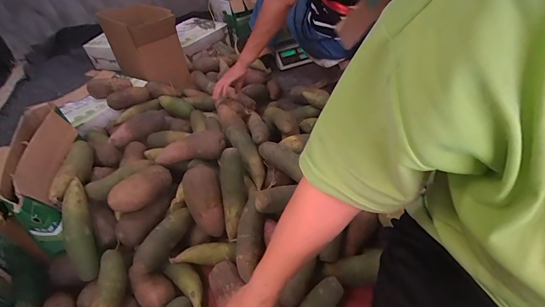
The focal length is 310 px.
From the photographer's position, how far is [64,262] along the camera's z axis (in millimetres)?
748

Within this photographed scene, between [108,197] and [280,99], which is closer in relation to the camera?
[108,197]

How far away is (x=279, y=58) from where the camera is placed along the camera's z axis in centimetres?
148.4

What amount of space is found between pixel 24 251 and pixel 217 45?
4.435 feet

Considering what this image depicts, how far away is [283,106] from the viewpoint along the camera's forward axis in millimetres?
1270

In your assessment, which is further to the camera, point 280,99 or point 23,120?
point 280,99

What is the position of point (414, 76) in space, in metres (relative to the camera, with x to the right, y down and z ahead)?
(0.086, -0.047, 0.188)

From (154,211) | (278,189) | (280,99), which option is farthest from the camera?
(280,99)

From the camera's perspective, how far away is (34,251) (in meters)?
0.721

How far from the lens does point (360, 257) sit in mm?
639

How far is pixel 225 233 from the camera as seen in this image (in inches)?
28.96

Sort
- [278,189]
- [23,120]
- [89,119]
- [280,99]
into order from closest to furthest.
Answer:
[278,189], [23,120], [89,119], [280,99]

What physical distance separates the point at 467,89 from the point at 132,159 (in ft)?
2.901

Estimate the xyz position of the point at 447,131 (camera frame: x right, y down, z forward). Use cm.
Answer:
(10.2, -1.3, 18.1)

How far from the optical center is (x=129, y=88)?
3.811 feet

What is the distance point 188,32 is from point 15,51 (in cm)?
112.3

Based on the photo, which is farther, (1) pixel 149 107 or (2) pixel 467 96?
(1) pixel 149 107

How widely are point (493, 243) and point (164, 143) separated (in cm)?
88.3

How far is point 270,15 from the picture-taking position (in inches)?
35.60

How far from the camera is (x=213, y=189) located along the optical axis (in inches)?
28.26

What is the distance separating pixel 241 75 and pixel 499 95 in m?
0.929

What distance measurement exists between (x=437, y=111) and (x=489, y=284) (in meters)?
0.186

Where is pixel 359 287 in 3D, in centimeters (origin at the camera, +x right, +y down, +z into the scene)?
(17.2, 26.5, 61.4)
